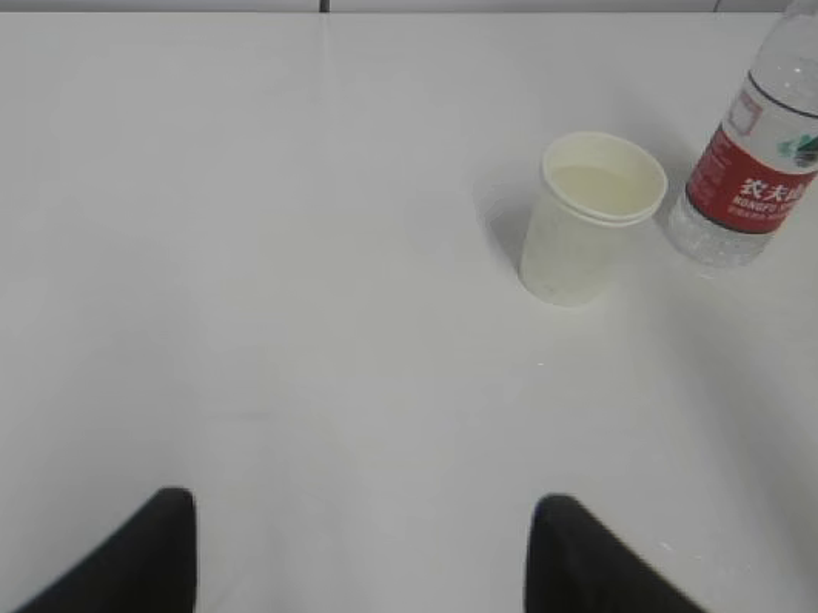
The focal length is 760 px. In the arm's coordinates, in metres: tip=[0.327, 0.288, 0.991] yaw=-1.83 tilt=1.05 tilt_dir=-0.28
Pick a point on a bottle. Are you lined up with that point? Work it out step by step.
Bottle: pixel (763, 160)
Where the gripper would land, going straight down: below the picture
Error right in the picture ≈ 0.230 m
Error up in the picture ≈ 0.294 m
Picture right, in the arm's axes = (cos(yaw), sin(yaw)) = (cos(-1.83), sin(-1.83)) = (-0.256, -0.967)
Picture up, in the arm's axes = (-sin(yaw), cos(yaw)) = (0.967, -0.256)
Move = error right × picture right + error up × picture up = 0.230 × (-0.256, -0.967) + 0.294 × (0.967, -0.256) = (0.225, -0.298) m
Goal = tip + move = (0.327, 0.288) + (0.225, -0.298) = (0.552, -0.010) m
Distance to move = √(0.225² + (-0.298)²) = 0.373 m
Lined up (within 0.02 m)? 0.373 ≥ 0.02, so no
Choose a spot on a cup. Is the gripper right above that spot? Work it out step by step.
Cup: pixel (587, 219)
Where the gripper would land, going straight down: below the picture
Error right in the picture ≈ 0.123 m
Error up in the picture ≈ 0.245 m
Picture right, in the arm's axes = (cos(yaw), sin(yaw)) = (cos(-1.83), sin(-1.83)) = (-0.256, -0.967)
Picture up, in the arm's axes = (-sin(yaw), cos(yaw)) = (0.967, -0.256)
Move = error right × picture right + error up × picture up = 0.123 × (-0.256, -0.967) + 0.245 × (0.967, -0.256) = (0.205, -0.182) m
Goal = tip + move = (0.327, 0.288) + (0.205, -0.182) = (0.532, 0.106) m
Distance to move = √(0.205² + (-0.182)²) = 0.274 m
Lined up (within 0.02 m)? 0.274 ≥ 0.02, so no
